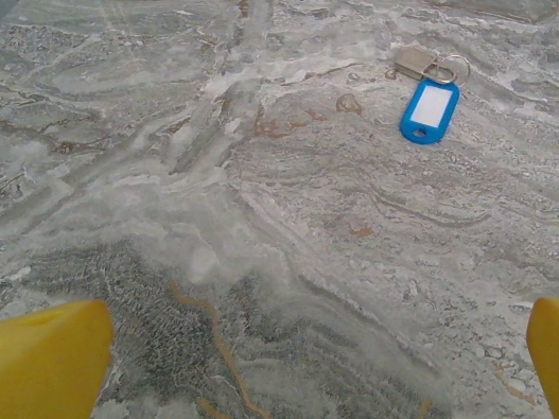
[request] Next target the blue key tag at (430, 110): what gripper-frame move gets the fingertips there? (Unit: cm) Use signs: + is right and up and forward.
[reply] (5.8, 0.6, 13.7)
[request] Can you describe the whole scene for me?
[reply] A grey stone-patterned surface with white veins and rusty brown streaks fills the view. Near the top right lies a blue key tag with a white label, together with a metal ring and what looks like a small padlock. Two yellow gripper fingers poke in at the lower left and right edges.
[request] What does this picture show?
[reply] It shows a blue tag with a metal ring and a small padlock-like metal object lying on a marbled grey surface, seen between two yellow gripper fingertips.
